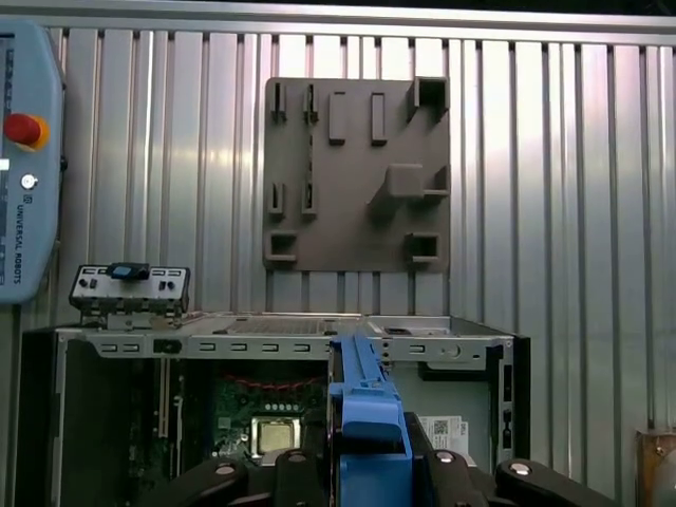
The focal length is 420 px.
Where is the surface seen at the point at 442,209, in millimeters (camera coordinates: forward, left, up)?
(470, -117, 55)

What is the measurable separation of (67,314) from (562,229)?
1.860 feet

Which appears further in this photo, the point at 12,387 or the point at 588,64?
the point at 588,64

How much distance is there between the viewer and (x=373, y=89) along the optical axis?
1.534 ft

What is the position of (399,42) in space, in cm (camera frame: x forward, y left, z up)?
(48.2, -7.1, 25.1)

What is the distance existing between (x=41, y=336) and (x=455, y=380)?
0.977 ft

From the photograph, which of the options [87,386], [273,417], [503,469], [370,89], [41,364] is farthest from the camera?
[370,89]

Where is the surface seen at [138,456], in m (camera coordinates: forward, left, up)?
(0.436, 0.210, -0.209)

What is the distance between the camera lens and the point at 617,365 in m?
0.477

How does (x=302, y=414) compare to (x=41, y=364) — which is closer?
(x=41, y=364)

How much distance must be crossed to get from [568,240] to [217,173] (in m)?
0.410

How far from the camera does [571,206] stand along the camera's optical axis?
48.2 centimetres

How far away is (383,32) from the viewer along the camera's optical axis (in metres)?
0.481

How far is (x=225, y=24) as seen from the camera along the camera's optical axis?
1.560 feet

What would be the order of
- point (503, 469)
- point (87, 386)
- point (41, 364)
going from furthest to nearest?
point (87, 386)
point (41, 364)
point (503, 469)

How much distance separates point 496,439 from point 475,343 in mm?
74

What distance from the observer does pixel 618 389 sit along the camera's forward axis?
18.73 inches

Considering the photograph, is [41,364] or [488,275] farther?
[488,275]

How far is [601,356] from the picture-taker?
47.7 centimetres

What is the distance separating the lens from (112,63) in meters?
0.469

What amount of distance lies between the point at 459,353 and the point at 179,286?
221 mm

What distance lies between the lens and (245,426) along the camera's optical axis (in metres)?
0.440

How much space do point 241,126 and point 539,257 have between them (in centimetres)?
37.2
